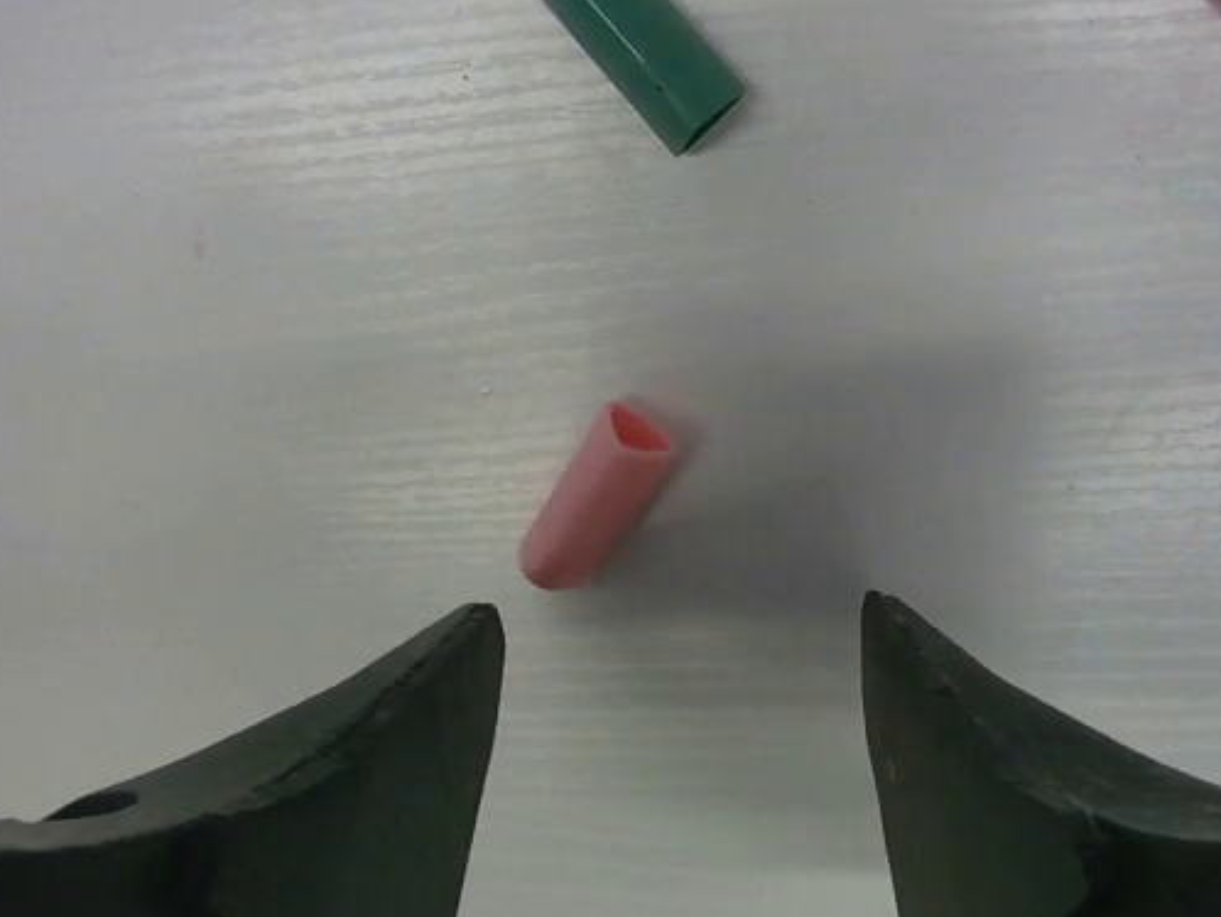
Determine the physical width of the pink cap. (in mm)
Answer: 13 millimetres
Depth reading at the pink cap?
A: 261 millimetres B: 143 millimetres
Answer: B
